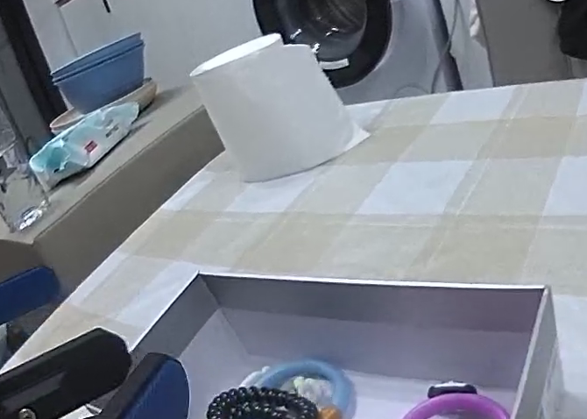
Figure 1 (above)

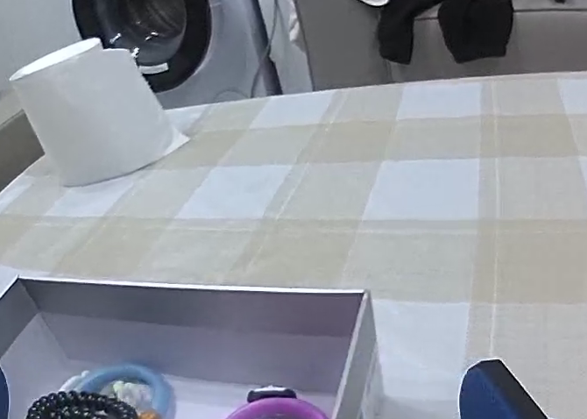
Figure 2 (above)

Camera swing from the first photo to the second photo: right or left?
right

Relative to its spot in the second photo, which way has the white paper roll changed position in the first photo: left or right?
right

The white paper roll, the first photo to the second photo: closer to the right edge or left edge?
left edge

